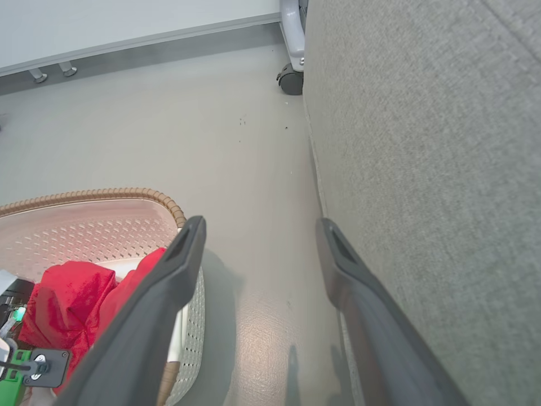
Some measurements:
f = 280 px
[request] Let me know the depth of the surface at column 248, row 220. Roughly is fine.
[reply] 17 in.
[request] Let me know the depth of the surface at column 130, row 229. Roughly is fine.
[reply] 13 in.
[request] Let me know the depth of the surface at column 363, row 57. Roughly is fine.
[reply] 7 in.
[request] Let me know the depth of the surface at column 290, row 279. Roughly is fine.
[reply] 15 in.
[request] Let me know the depth of the surface at column 244, row 304. Roughly is fine.
[reply] 15 in.
[request] Let me know the depth of the surface at column 150, row 147. Roughly is fine.
[reply] 21 in.
[request] Along the viewing direction, how far away is the surface at column 270, row 90? Roughly is fine.
[reply] 24 in.
